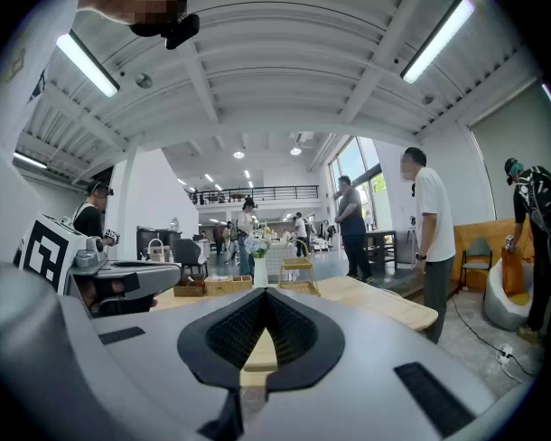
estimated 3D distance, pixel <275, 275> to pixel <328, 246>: 12 feet
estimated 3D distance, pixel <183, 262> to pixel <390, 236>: 12 feet
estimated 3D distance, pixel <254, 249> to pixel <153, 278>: 2 feet
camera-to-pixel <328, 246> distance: 17 feet
